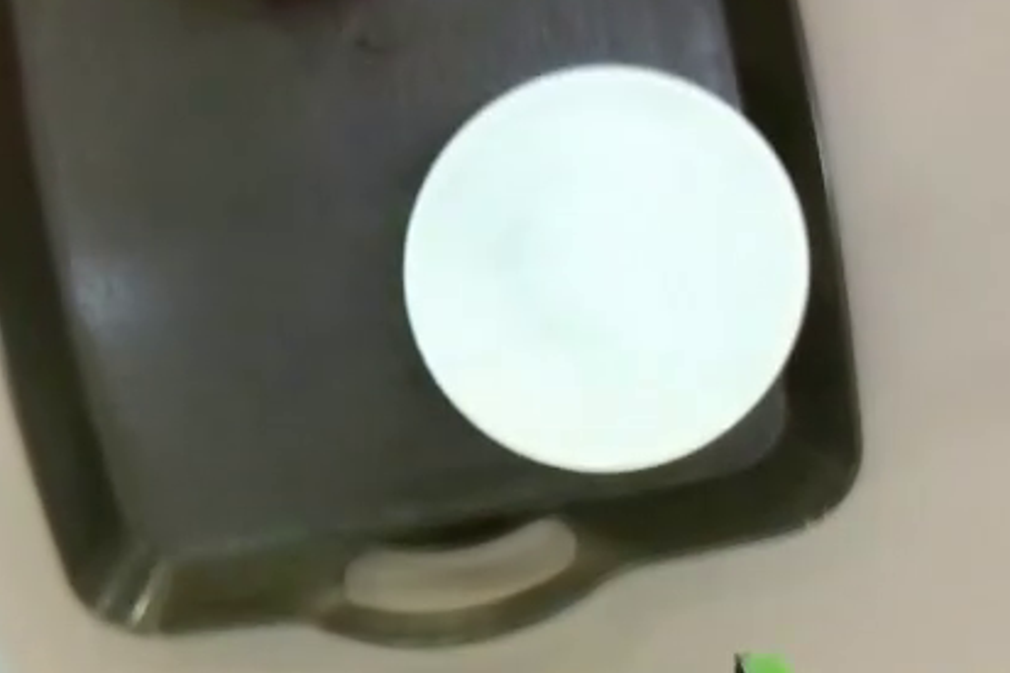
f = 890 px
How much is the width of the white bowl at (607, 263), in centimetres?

11.3cm.

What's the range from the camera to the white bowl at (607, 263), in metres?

0.242m.

